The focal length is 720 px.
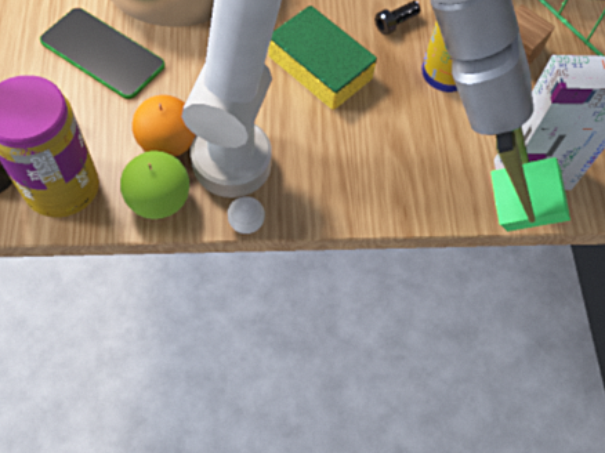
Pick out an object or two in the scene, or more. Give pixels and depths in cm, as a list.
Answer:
- ball [246, 214]: 75.6 cm
- phone [102, 53]: 87.5 cm
- sponge [322, 57]: 85.2 cm
- jar [40, 144]: 66.3 cm

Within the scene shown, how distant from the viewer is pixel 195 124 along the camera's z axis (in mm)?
703

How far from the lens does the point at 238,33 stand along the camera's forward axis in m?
0.581

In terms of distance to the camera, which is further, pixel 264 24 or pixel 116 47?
pixel 116 47

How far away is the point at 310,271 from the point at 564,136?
3.532ft

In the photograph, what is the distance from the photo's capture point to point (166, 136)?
0.774 m

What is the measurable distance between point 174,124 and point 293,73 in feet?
0.594

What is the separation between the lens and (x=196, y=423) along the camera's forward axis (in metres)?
1.584

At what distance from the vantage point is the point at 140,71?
0.867 metres

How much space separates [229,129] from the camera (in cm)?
68.9

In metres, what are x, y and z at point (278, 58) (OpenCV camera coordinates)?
(-0.030, -0.207, 0.881)

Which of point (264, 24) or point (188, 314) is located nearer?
point (264, 24)

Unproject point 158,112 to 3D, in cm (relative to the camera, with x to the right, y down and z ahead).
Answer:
(-15.5, -12.3, 77.4)

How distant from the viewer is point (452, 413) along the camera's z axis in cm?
162.1

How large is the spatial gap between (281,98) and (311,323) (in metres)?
0.914

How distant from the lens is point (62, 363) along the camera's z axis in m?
1.626

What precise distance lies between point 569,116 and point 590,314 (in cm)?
116.2
